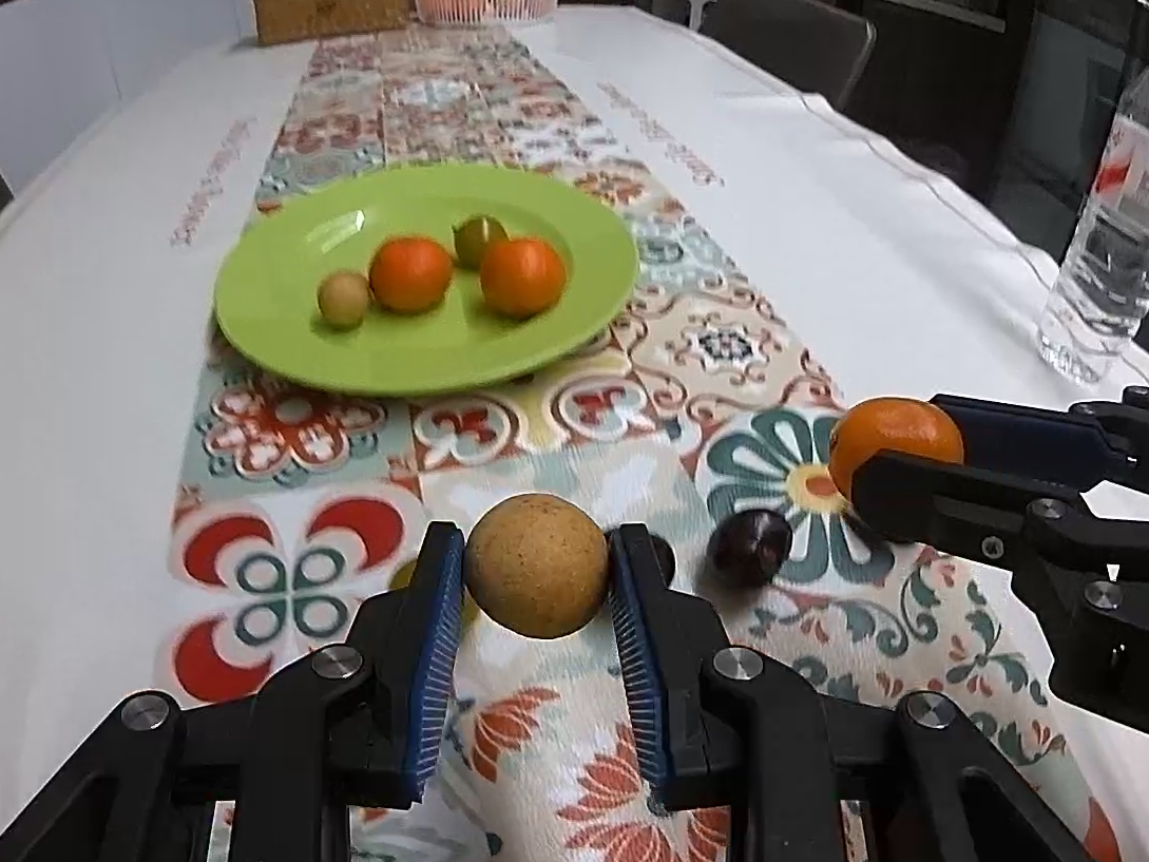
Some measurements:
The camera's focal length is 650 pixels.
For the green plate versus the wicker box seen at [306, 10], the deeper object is the wicker box.
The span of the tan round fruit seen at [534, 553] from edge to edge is 1.0 inches.
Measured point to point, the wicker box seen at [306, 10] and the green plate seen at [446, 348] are 34.6 inches apart.
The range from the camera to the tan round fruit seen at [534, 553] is 4.3 inches.
